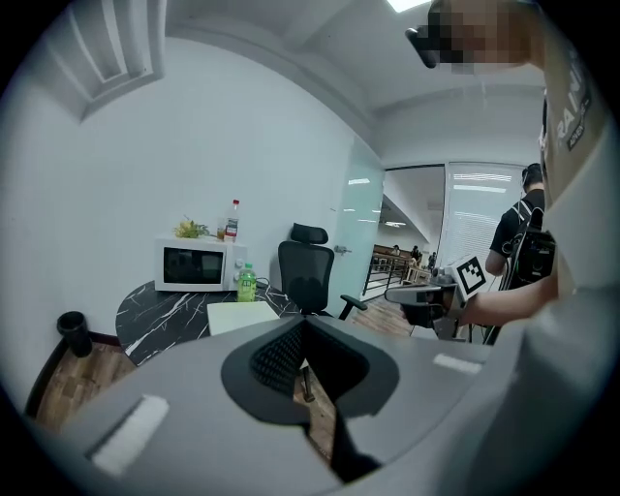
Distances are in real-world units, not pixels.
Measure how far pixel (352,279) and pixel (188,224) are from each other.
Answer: I'd say 1865 mm.
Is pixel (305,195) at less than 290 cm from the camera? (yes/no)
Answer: Yes
